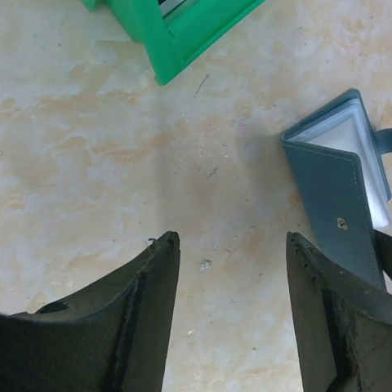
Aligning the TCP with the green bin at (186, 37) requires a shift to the left.
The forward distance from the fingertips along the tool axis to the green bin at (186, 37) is 9.0 centimeters.
